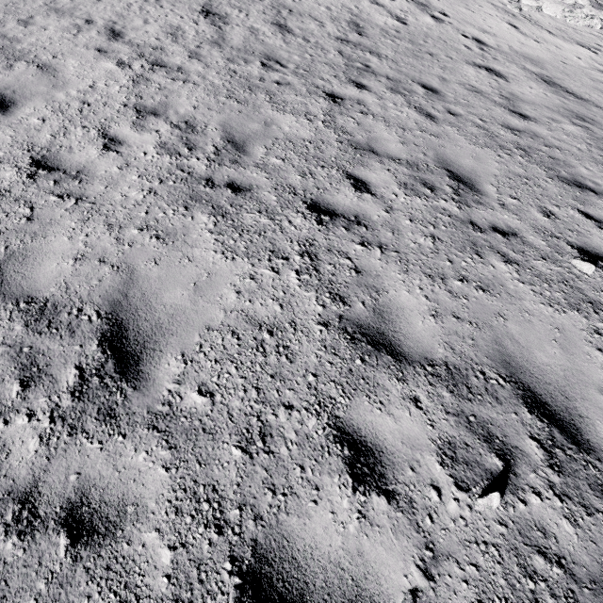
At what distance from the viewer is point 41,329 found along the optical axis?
288 cm

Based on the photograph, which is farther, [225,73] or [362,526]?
[225,73]

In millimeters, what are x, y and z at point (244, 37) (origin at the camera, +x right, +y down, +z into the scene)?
(-1610, -7464, 8516)

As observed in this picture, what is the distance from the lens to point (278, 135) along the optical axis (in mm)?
5648

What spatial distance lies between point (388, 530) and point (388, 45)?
12.3m

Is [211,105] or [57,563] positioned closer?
[57,563]

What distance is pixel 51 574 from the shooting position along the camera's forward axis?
1867 millimetres

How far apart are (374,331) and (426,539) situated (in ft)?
5.79

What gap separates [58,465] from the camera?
2.22 meters

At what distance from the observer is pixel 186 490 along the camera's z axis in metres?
2.20

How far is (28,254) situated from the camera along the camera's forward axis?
3.41 metres

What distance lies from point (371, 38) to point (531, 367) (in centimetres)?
1123

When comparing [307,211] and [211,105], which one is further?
[211,105]

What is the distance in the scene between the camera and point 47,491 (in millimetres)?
2123

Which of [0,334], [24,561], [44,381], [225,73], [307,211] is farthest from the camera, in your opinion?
[225,73]

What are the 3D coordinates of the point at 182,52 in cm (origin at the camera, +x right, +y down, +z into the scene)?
(-292, -610, 738)

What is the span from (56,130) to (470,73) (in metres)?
10.6

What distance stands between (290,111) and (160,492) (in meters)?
6.74

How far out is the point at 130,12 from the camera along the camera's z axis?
27.9 feet

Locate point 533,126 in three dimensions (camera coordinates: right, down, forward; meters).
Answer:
(5.55, -4.17, 7.20)

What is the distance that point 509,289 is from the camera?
385cm

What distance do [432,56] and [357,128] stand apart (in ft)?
19.9

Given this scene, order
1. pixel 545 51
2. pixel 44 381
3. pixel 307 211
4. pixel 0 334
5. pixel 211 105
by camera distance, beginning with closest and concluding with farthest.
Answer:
pixel 44 381 → pixel 0 334 → pixel 307 211 → pixel 211 105 → pixel 545 51
